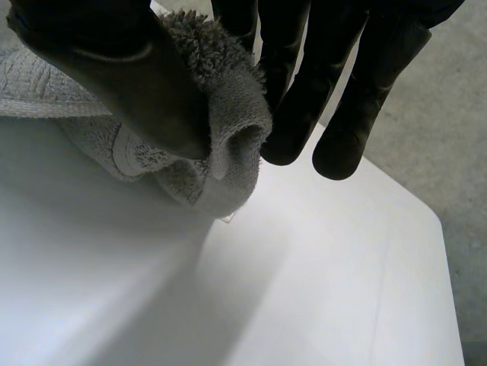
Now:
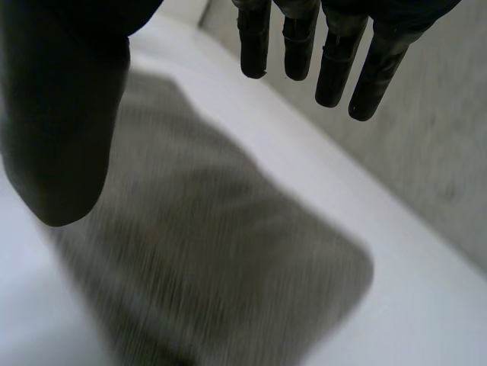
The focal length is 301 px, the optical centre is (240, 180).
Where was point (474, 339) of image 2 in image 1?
[296, 161]
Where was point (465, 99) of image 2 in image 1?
out of view
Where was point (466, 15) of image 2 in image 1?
out of view
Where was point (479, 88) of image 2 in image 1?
out of view
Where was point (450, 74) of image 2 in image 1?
out of view
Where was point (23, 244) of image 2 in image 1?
out of view
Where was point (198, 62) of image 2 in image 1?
out of view
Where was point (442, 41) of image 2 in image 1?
out of view
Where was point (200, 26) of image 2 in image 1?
out of view
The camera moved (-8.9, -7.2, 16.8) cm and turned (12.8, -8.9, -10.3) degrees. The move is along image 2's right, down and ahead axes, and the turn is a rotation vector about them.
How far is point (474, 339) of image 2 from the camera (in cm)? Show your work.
Match in image 1: (296, 161)
Lens distortion: small
With the camera's turn undone = (296, 161) rotated by (-12.8, 8.9, 10.3) degrees = (344, 245)
Shift in x = 344 - 474 = -130 px
Pixels from centre = 344 - 240 = 104 px
Depth = (focal length * move right - pixels from centre * move ahead) / shift = (301 * (-8.9) - 104 * 16.8) / (-130) = (-2678.9 - 1747.2) / (-130) = -4426.1 / (-130) = 34.0 cm
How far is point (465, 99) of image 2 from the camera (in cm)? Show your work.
Match in image 1: out of view, so can't triangulate
Depth by eye ~ 52.2 cm
